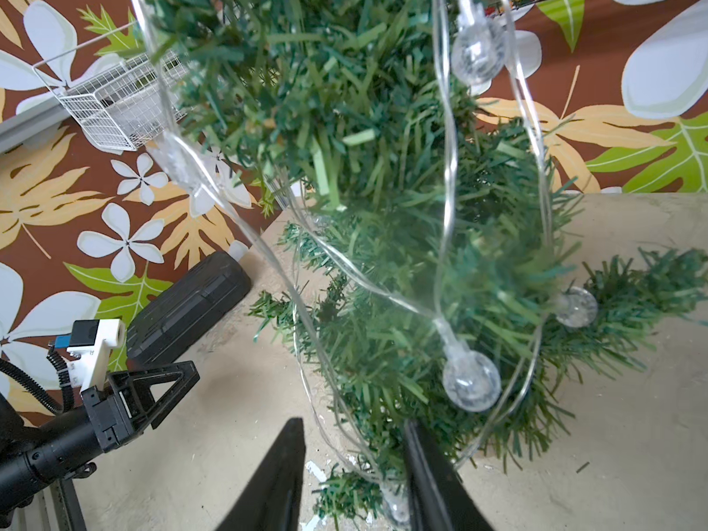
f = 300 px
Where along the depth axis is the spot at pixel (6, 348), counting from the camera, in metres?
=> 0.494 m
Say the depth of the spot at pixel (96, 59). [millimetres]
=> 539 mm
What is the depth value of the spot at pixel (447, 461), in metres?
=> 0.075 m
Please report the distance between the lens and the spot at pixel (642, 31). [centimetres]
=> 32.3 cm
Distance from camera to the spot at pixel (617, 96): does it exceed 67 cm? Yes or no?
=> No
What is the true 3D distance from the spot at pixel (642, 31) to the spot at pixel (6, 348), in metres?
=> 0.982 m
